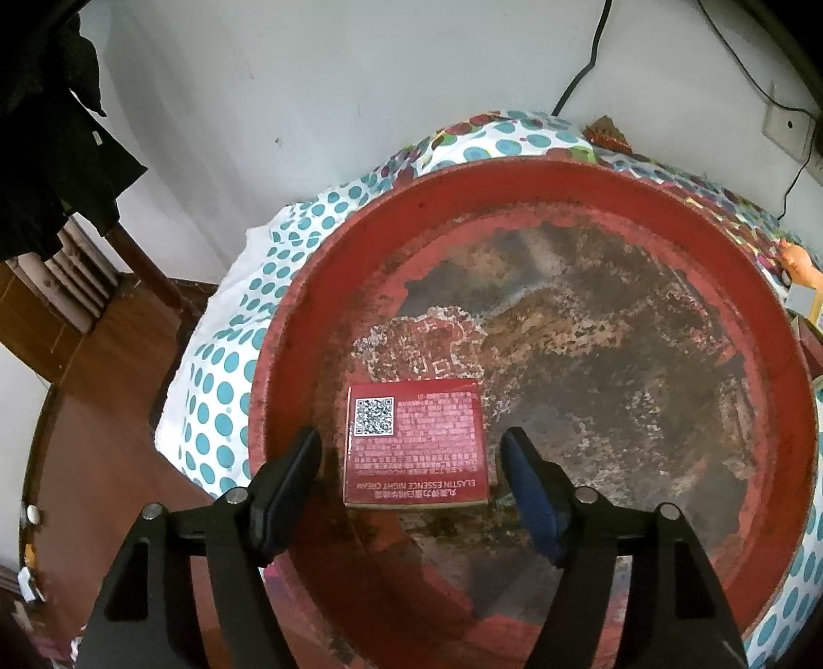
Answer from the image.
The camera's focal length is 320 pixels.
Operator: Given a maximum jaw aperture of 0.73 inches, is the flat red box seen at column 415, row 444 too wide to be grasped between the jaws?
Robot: Yes.
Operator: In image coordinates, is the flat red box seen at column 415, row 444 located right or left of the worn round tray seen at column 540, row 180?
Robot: left
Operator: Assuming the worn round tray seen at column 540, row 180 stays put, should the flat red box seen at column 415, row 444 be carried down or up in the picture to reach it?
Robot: up
